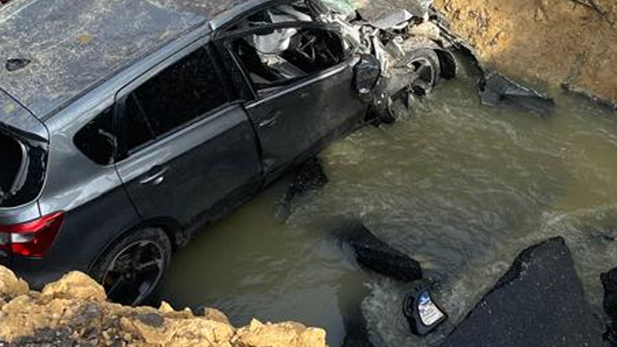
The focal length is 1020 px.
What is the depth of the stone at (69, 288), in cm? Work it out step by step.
Edges: (41, 289), (105, 294)
Actual size ~ 31.5 cm
Size in the image = sqrt((105 - 41)**2 + (294 - 289)**2) = 64 px
Distance = focal length * actual size / size in the image = 1020 * 31.5 / 64 = 502.0 cm
